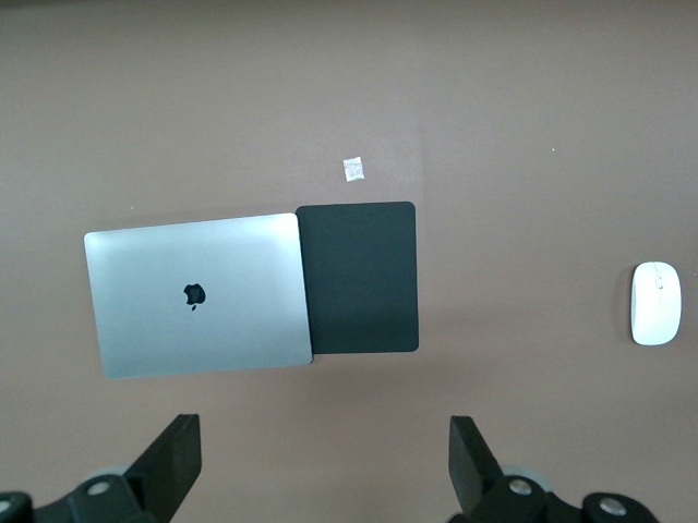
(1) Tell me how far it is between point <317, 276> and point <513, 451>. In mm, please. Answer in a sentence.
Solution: The distance separating point <317, 276> and point <513, 451> is roughly 374 mm.
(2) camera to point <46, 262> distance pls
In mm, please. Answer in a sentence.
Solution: The camera's distance to point <46, 262> comes out to 603 mm.
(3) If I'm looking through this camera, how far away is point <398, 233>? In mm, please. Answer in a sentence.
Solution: The camera sees point <398, 233> at a depth of 575 mm.
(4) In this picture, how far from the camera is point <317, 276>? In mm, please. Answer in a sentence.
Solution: Relative to the camera, point <317, 276> sits at a depth of 585 mm.
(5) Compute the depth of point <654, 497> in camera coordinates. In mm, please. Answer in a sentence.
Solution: The camera sees point <654, 497> at a depth of 596 mm.
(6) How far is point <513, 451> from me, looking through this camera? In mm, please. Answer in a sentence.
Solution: From where the picture was taken, point <513, 451> is about 599 mm away.
